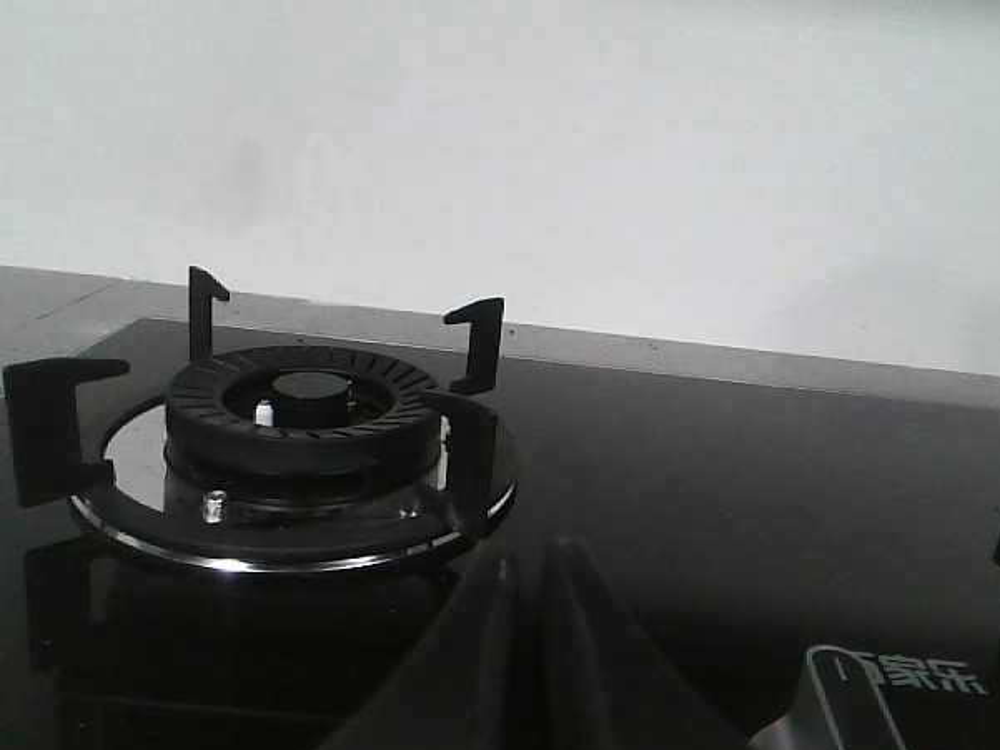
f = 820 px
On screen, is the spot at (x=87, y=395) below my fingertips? Nope.
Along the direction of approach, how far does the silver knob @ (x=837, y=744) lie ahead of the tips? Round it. It's 4 centimetres.
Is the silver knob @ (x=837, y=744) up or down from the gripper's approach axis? Move down.
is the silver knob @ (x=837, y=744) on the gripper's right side Yep.
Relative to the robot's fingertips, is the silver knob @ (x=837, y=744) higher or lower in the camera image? In the camera image, the silver knob @ (x=837, y=744) appears lower than the robot's fingertips.
